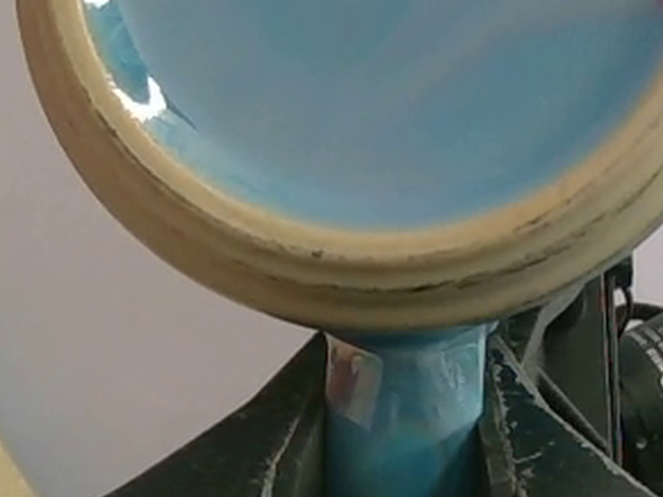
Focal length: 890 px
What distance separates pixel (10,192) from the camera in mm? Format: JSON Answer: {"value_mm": 756}
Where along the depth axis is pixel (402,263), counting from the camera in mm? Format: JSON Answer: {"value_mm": 89}
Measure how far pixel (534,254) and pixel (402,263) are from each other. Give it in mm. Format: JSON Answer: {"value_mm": 14}
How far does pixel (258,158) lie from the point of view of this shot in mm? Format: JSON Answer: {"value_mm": 95}
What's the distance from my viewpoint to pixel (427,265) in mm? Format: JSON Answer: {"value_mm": 89}
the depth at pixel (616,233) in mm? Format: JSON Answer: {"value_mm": 89}
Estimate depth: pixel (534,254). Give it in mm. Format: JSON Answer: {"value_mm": 89}
